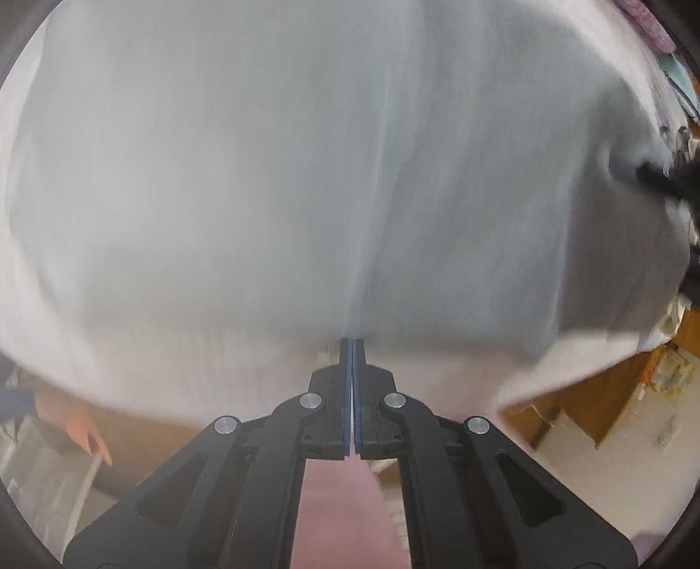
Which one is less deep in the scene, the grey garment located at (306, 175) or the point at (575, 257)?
The grey garment located at (306, 175).
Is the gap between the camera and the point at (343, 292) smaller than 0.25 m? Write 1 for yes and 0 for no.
1
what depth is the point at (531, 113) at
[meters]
0.087 m.
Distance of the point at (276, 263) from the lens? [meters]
0.098 m.
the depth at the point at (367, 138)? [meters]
0.086 m.
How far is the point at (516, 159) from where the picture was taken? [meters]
0.096 m.
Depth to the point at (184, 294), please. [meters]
0.096 m.
